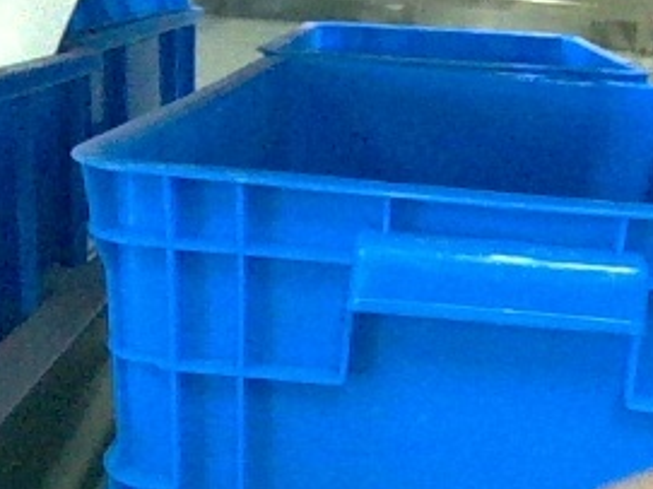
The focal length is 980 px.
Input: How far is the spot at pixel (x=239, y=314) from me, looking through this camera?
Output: about 365 mm
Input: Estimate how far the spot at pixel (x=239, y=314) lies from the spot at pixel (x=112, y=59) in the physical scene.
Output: about 533 mm
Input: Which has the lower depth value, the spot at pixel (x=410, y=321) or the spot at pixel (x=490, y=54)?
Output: the spot at pixel (x=410, y=321)
